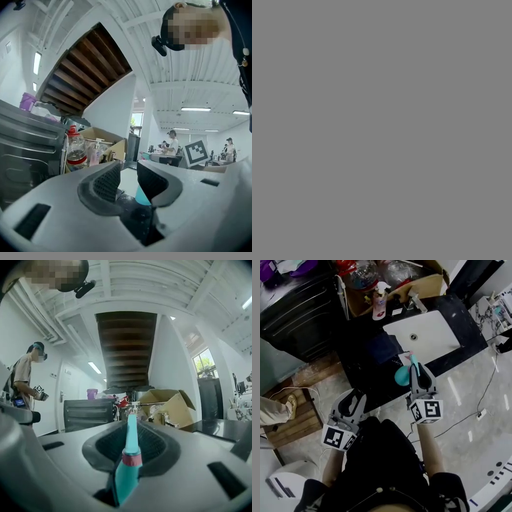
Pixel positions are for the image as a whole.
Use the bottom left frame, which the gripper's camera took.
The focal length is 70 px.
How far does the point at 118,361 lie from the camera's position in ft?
6.476

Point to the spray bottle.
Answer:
(127, 467)

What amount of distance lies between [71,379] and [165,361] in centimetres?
279.4

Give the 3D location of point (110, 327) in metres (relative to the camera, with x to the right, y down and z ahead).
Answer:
(-0.362, -1.275, 1.363)

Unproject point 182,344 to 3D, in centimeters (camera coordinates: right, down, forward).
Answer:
(83.8, -62.8, 83.7)

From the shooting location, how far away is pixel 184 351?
811mm

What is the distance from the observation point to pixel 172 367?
1107 mm

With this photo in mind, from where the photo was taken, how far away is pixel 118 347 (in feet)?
5.526

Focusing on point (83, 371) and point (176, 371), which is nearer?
point (176, 371)

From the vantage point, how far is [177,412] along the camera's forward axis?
44.0cm

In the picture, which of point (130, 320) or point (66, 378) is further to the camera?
point (66, 378)

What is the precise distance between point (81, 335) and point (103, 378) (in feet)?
9.905

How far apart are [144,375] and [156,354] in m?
0.865

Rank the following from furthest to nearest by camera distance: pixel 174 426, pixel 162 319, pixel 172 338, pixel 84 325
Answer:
pixel 84 325 → pixel 162 319 → pixel 172 338 → pixel 174 426

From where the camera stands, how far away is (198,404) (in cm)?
66.2

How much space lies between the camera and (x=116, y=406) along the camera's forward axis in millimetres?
656

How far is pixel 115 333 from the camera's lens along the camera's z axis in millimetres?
1420

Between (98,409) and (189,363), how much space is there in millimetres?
1203
